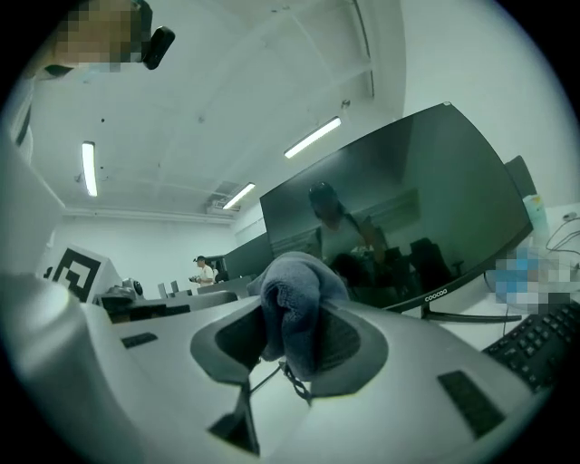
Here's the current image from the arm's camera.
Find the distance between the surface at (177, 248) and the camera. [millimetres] The surface at (177, 248) sits about 2943mm away.
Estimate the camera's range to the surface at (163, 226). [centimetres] It's roughly 280.7cm from the lens.
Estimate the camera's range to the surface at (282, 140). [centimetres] The surface at (282, 140) sits about 293.7cm away.
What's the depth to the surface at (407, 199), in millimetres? The surface at (407, 199) sits about 208mm away.
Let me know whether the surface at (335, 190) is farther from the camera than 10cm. yep
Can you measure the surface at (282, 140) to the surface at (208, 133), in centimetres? About 164.2cm apart.
